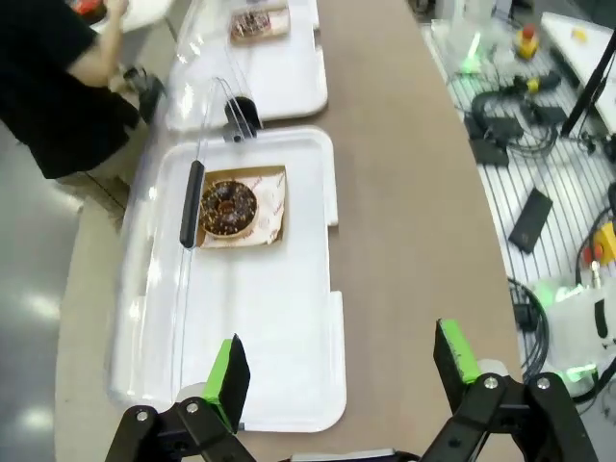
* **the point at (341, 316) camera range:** 43.9 centimeters
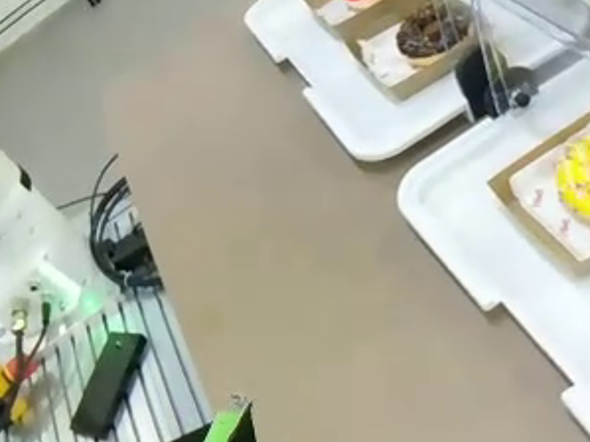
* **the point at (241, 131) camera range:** 88.3 centimeters
